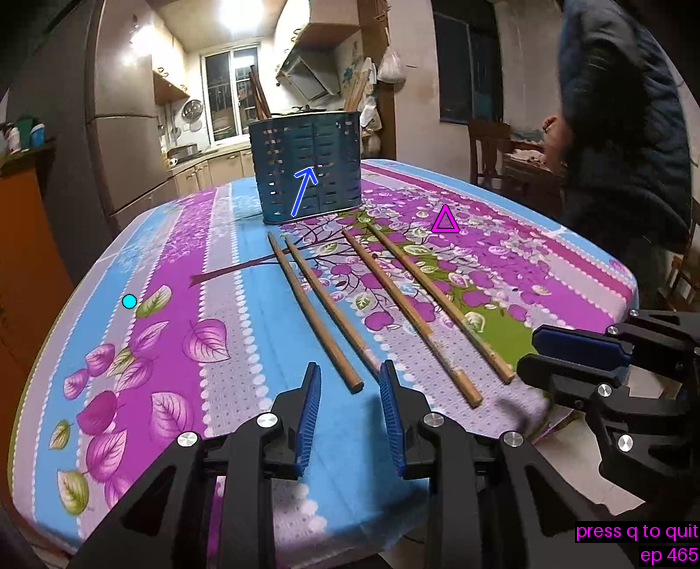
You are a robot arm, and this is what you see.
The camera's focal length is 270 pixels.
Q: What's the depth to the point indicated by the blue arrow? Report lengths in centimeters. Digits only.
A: 31
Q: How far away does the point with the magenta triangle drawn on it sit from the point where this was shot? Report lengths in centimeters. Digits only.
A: 34
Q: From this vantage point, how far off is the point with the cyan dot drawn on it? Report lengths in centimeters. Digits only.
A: 23
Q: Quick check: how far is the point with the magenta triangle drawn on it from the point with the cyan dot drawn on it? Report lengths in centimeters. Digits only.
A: 41
